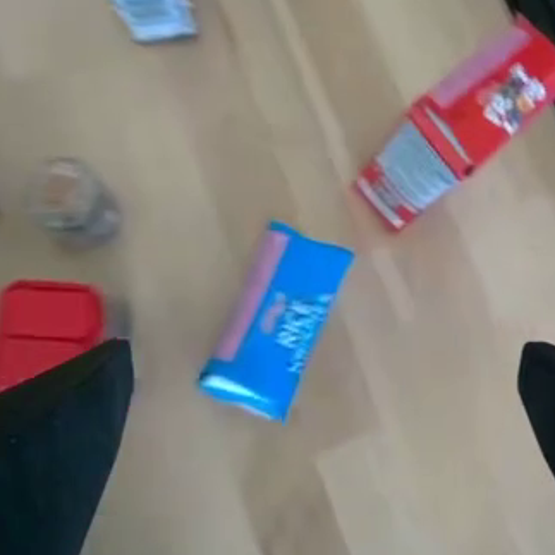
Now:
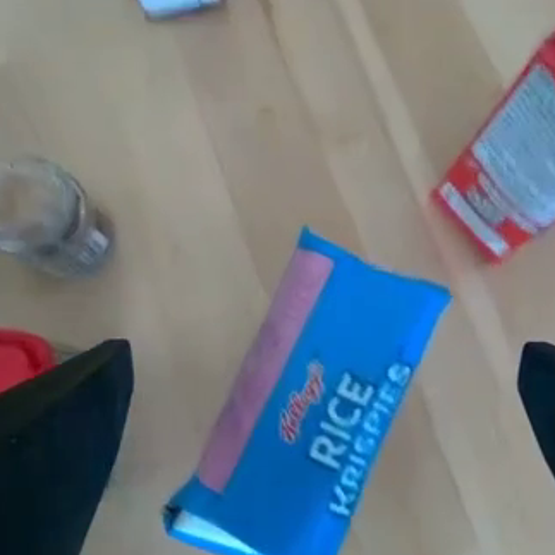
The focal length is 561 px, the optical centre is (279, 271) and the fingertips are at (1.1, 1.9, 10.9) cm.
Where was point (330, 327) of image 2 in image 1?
[287, 274]
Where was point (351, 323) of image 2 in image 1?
[299, 271]
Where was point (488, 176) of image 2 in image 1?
[386, 177]
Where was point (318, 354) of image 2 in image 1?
[281, 288]
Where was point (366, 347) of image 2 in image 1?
[308, 285]
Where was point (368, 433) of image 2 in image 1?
[308, 330]
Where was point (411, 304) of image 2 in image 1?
[332, 261]
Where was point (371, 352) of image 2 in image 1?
[310, 287]
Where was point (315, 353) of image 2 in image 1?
[279, 287]
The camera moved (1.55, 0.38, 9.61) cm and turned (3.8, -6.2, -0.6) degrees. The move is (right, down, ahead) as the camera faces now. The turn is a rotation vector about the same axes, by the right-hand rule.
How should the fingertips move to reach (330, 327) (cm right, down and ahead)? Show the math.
In image 1: (287, 274)
Lens distortion: small
Without the rotation = (287, 274) rotated by (-3.8, 6.2, 0.6) degrees = (348, 312)
Shift in x = 348 − 330 = 18 px
Pixels from centre = 348 − 279 = 69 px
Depth = (focal length × move right − pixels from centre × move ahead) / shift = (561 × 1.55 − 69 × 9.61) / 18 = (869.55 − 663.09) / 18 = 206.46 / 18 = 11.5 cm
Right of the camera = (x − centre x) × depth / focal length = (330 − 279) × 11.5 / 561 = 1.0 cm
Down from the camera = (y − centre y) × depth / focal length = (327 − 271) × 11.5 / 561 = 1.1 cm
Offset = (right, down, depth) − fingertips = (1.0, 1.1, 11.5) − (1.1, 1.9, 10.9) = (-0.1, -0.8, 0.6) cm
Between the fingers? maybe
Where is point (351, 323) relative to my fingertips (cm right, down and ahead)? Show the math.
In image 1: (299, 271)
Lens distortion: small
Without the rotation = (299, 271) rotated by (-3.8, 6.2, 0.6) degrees = (360, 309)
Shift in y = 309 − 323 = -14 px
Pixels from centre = 309 − 271 = 38 px
Depth = (focal length × move down − pixels from centre × move ahead) / shift = (561 × 0.38 − 38 × 9.61) / (-14) = (213.18 − 365.18) / (-14) = -152 / (-14) = 10.9 cm
Right of the camera = (x − centre x) × depth / focal length = (351 − 279) × 10.9 / 561 = 1.4 cm
Down from the camera = (y − centre y) × depth / focal length = (323 − 271) × 10.9 / 561 = 1.0 cm
Offset = (right, down, depth) − fingertips = (1.4, 1.0, 10.9) − (1.1, 1.9, 10.9) = (0.3, -0.9, 0.0) cm
Between the fingers? yes
